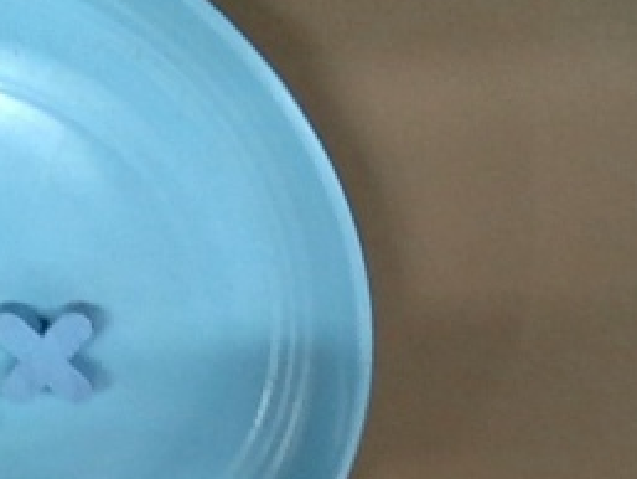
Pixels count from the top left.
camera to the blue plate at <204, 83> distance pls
Approximately 21 cm.
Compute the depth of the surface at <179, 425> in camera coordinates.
Approximately 24 cm.
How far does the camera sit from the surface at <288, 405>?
Approximately 23 cm.
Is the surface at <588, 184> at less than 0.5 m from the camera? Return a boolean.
True
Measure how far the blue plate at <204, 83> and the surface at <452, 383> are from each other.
Approximately 10 cm.
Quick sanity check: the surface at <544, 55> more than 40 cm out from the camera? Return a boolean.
False
